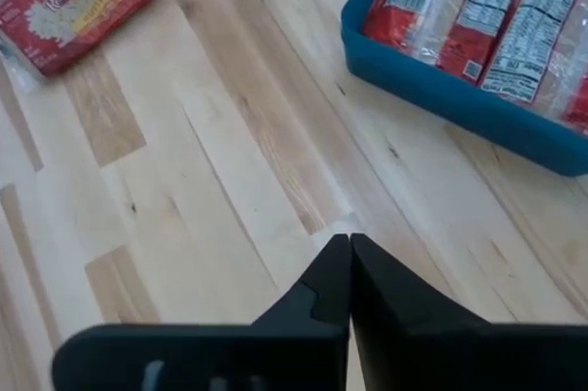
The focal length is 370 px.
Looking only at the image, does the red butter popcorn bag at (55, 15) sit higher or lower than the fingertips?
higher
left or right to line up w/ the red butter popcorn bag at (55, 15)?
left
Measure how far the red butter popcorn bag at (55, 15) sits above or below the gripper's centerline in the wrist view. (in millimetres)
up: 89 mm
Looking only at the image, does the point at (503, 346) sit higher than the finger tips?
no
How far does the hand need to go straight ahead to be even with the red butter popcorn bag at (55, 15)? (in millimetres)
approximately 306 mm
